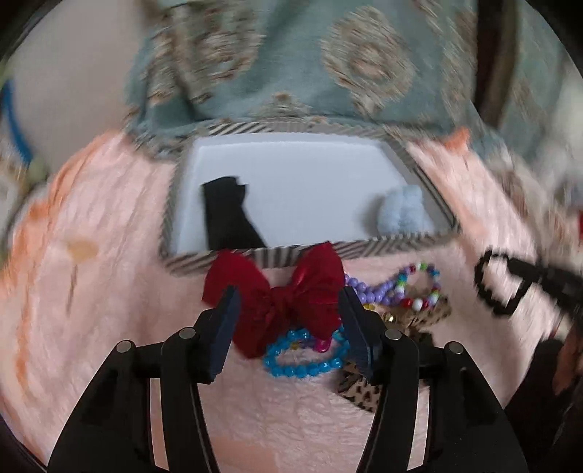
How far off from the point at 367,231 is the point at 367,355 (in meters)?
0.193

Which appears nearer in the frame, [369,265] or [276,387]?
[276,387]

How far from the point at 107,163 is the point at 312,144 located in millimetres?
362

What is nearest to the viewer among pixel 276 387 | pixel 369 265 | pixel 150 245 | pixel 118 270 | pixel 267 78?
pixel 276 387

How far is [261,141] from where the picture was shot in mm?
330

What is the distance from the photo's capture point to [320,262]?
164mm

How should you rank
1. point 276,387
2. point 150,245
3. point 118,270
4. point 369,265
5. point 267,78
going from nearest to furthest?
point 276,387 < point 118,270 < point 150,245 < point 369,265 < point 267,78

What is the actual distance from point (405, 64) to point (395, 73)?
0.039 meters

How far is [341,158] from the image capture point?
326 millimetres

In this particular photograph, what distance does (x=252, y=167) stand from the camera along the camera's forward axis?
0.292 meters

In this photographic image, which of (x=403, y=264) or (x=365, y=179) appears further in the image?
(x=365, y=179)

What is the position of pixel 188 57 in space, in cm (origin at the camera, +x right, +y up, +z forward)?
(-16.1, 29.2, 24.7)

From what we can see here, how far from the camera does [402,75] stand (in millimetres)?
343

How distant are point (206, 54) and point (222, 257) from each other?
371mm

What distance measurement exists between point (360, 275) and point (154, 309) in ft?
0.638

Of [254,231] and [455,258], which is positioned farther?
[455,258]

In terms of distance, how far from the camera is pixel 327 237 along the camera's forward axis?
0.763 ft

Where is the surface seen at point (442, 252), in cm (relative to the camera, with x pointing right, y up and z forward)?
(19.5, -1.8, 23.6)

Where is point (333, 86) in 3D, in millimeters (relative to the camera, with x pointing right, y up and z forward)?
(85, 286, 347)

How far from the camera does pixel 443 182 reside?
296 mm

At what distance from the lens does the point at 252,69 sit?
310 millimetres

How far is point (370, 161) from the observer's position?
0.334 m

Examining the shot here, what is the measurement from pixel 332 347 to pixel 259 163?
0.813ft
